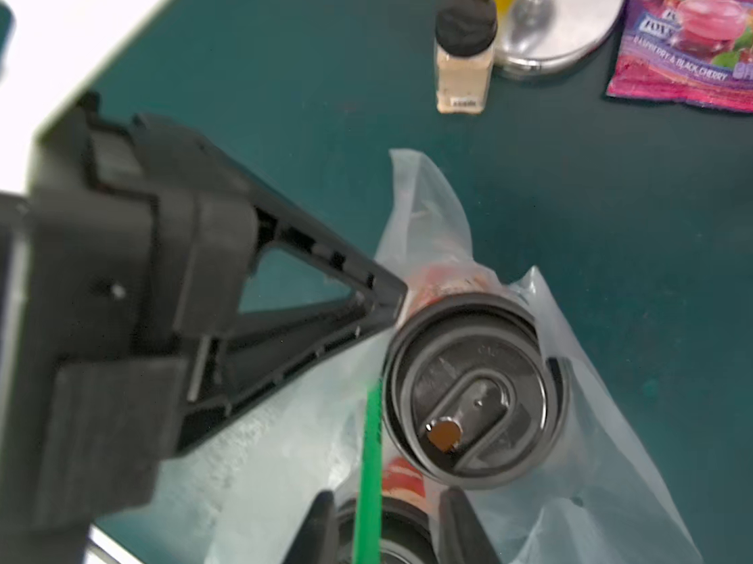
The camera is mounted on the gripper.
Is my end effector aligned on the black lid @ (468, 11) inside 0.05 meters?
No.
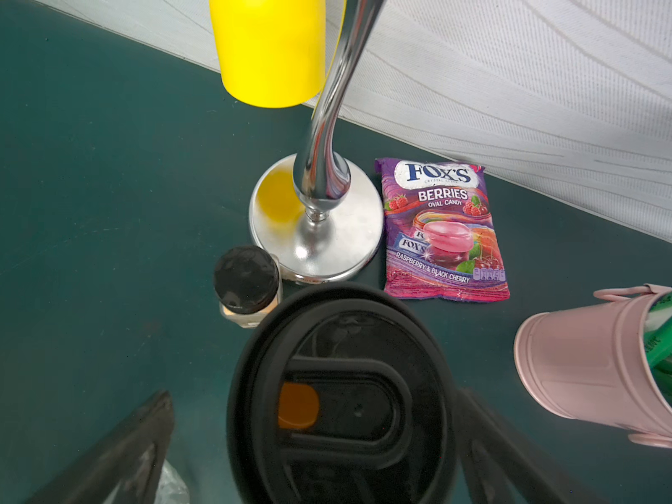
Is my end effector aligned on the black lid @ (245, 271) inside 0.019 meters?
No.
